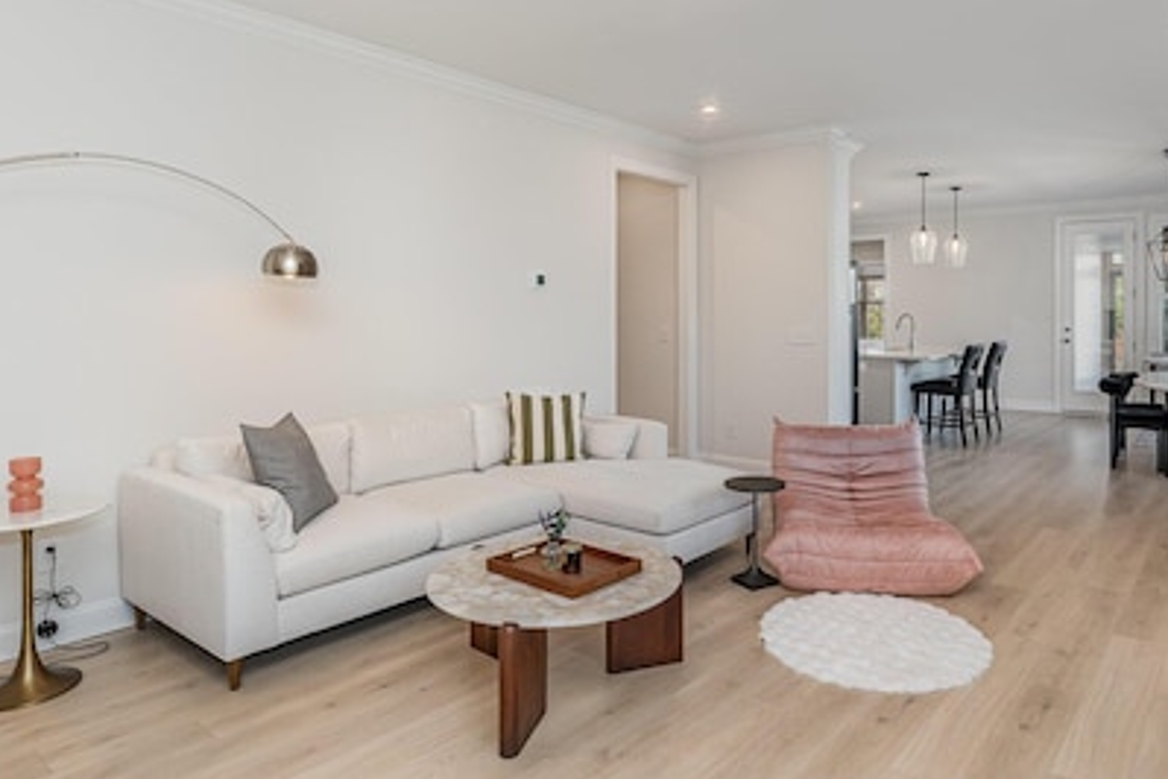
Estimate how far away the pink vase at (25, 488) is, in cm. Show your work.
Opposite edges: (25, 455), (25, 514)
Actual size ≈ 21.1 cm
Size in the image = 514 − 455 = 59 px
Focal length ≈ 800 px
Depth = focal length × actual size / size in the image = 800 × 21.1 / 59 = 286.1 cm
